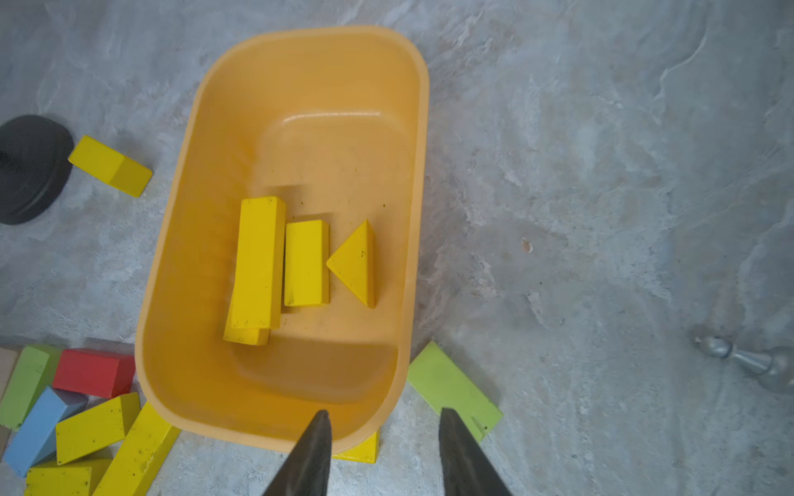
In the left-right direction, the orange tub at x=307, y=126 is displaced from the claw by 0.073 meters to the left.
The side of the gripper that the yellow bar at x=307, y=234 is on is the left.
The remaining forward travel before the fingers are even with the orange tub is 0.211 meters.
Counting only the direction the gripper points, the yellow bar at x=307, y=234 is ahead of the jaw tips by 0.136 meters.
Looking through the wrist camera, the vertical separation between the gripper's forward line and the orange tub is 0.078 meters up.
